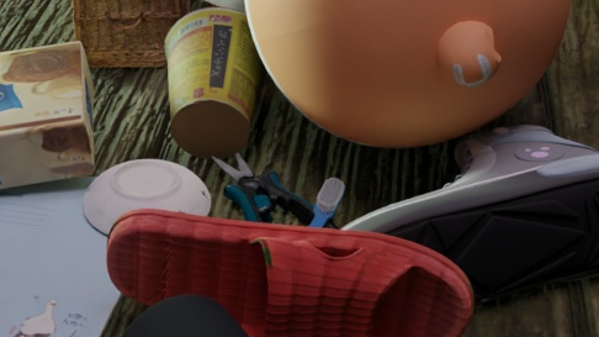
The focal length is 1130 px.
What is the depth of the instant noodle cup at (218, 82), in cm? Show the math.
Endpoints: (213, 7), (223, 158)
Physical size ≈ 13.3 cm
Size in the image = sqrt((223 - 213)^2 + (158 - 7)^2) = 151 px
Distance from the camera = focal length * physical size / size in the image = 1130 * 13.3 / 151 = 99.5 cm
